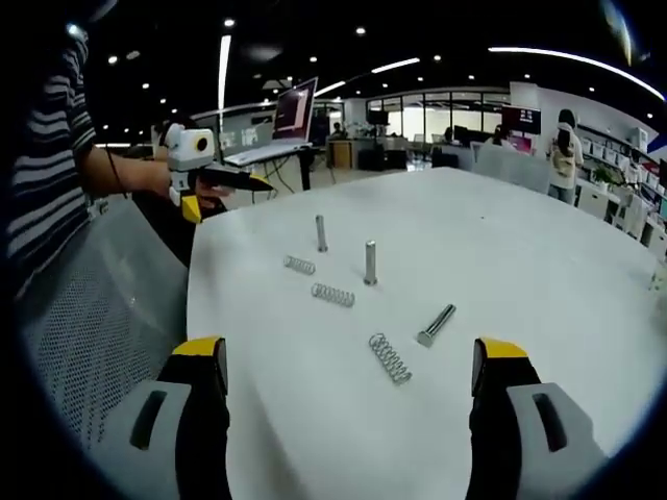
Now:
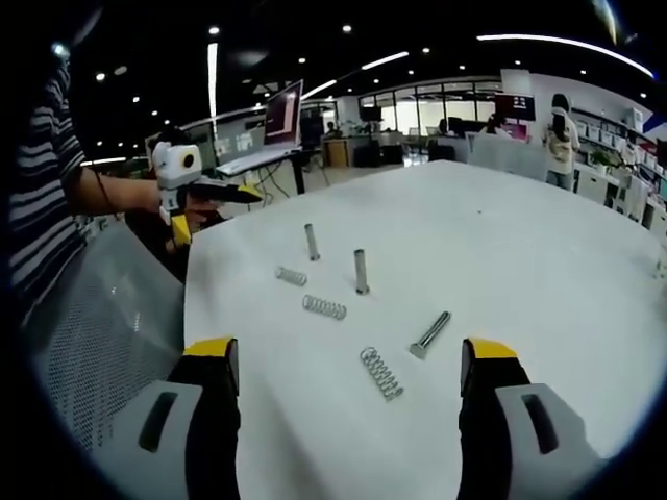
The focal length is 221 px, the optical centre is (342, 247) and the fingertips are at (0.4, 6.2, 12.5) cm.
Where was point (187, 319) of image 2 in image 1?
[189, 303]
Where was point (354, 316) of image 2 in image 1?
[362, 305]
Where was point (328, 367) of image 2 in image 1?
[337, 351]
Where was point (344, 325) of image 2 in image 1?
[352, 313]
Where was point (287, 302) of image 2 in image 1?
[295, 289]
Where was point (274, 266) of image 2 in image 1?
[282, 254]
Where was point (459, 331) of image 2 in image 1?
[463, 324]
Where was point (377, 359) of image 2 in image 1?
[386, 345]
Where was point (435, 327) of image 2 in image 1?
[441, 318]
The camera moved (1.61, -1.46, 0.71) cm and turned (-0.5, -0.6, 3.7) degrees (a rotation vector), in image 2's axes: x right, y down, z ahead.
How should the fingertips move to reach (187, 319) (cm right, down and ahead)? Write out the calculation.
Same point in image 1: (189, 303)
Lens distortion: too large to triangulate
Depth ≈ 24.7 cm
Right of the camera ≈ -22.4 cm
Down from the camera ≈ 10.4 cm
From the fingertips = (right, down, depth) - fingertips = (-22.4, 10.4, 24.7) - (0.4, 6.2, 12.5) = (-22.8, 4.2, 12.2) cm
Between the fingers? no
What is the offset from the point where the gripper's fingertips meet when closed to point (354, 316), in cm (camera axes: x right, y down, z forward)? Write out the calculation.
Same point in image 1: (362, 305)
Lens distortion: small
With the camera's turn undone = (362, 305) rotated by (0.5, 0.6, -3.7) degrees = (368, 302)
Shift in x = 368 - 354 = 14 px
Pixels from centre = 368 - 342 = 26 px
Depth = (focal length × move right - pixels from centre × move ahead) / shift = (221 × 1.61 - 26 × 0.71) / 14 = (355.81 - 18.46) / 14 = 337.35 / 14 = 24.1 cm
Right of the camera ≈ 1.3 cm
Down from the camera ≈ 7.8 cm
From the fingertips = (right, down, depth) - fingertips = (1.3, 7.8, 24.1) - (0.4, 6.2, 12.5) = (0.9, 1.6, 11.6) cm
Between the fingers? no
